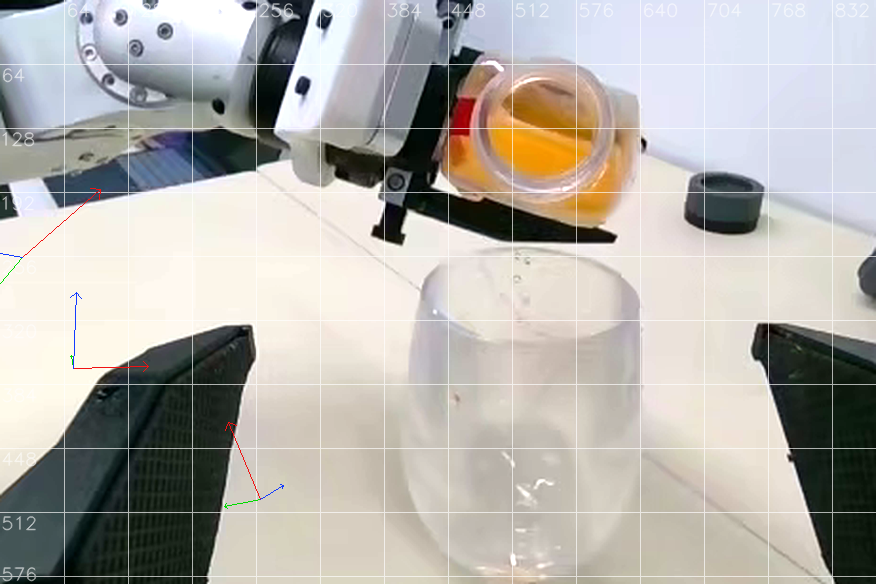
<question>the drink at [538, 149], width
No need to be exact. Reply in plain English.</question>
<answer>The physical width of the drink at [538, 149] comes out to 2 inches.</answer>
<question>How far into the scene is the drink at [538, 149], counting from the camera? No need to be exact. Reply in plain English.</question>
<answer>The distance between the camera and the drink at [538, 149] comes out to 9 inches.</answer>
